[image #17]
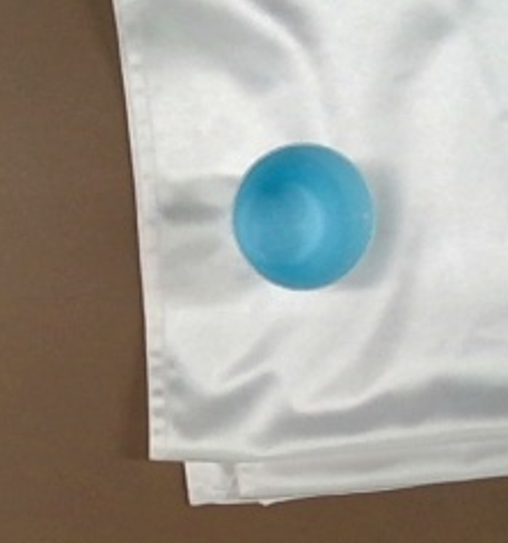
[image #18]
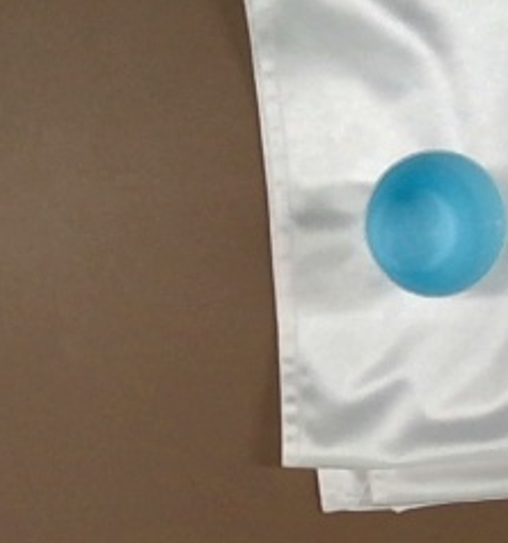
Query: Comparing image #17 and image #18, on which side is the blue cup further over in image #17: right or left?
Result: left
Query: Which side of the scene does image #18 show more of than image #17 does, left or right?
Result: left
